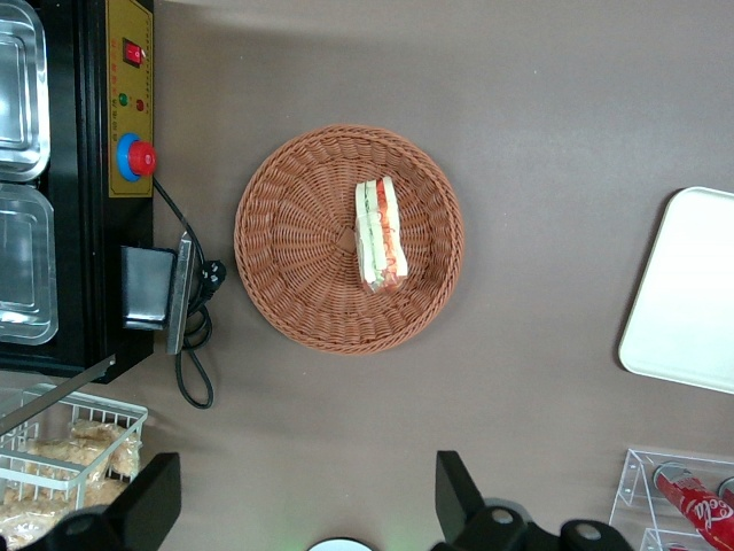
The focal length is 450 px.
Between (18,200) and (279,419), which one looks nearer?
(18,200)

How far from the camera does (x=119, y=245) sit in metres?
0.55

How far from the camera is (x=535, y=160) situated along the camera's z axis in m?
0.59

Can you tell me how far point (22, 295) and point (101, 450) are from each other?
24.8cm

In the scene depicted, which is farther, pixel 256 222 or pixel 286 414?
pixel 286 414

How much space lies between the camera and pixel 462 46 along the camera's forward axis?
56.9 cm

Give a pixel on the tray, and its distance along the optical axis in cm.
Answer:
(688, 299), 60.9 cm

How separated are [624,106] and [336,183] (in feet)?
1.27

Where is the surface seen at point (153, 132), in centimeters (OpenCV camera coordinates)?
(-29.2, -20.0, 59.6)

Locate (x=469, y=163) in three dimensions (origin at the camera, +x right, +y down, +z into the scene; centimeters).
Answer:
(13.3, -15.7, 59.5)

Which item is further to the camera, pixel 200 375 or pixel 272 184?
pixel 200 375

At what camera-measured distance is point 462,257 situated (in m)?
0.57

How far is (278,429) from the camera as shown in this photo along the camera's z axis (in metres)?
0.68

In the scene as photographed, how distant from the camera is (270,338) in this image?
65.4 centimetres

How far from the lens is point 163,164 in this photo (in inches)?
24.19

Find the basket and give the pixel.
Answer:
[288, 277]

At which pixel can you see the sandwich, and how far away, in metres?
(381,233), 0.523 metres

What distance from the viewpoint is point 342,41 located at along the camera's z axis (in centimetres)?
57.6

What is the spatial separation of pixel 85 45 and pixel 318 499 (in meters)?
0.67

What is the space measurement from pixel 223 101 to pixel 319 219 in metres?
0.20
